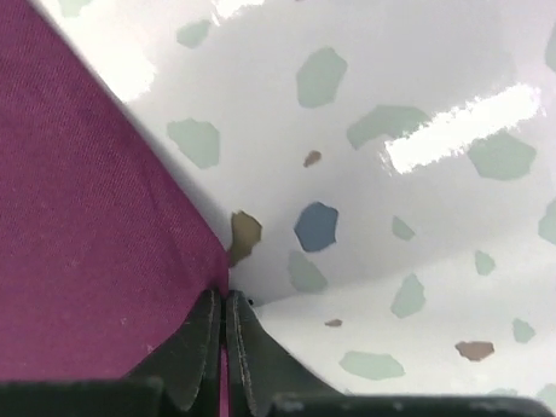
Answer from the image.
(1) Determine the left-right offset of the cloth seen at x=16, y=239 from the fingertips. Measure in cm.
Solution: Left by 6.3cm.
(2) how far till the fingertips are even with the cloth
Measure in cm.
Solution: ~1.1cm.
